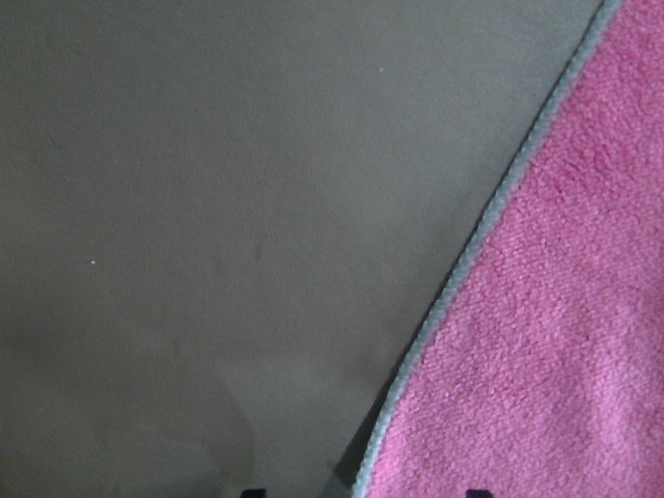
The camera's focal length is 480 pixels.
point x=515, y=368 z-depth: 172 millimetres.
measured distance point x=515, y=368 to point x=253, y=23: 146 millimetres.
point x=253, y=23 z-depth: 150 millimetres.
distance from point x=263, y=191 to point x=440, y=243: 62 millimetres.
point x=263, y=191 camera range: 156 millimetres.
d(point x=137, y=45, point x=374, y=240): 95 millimetres.
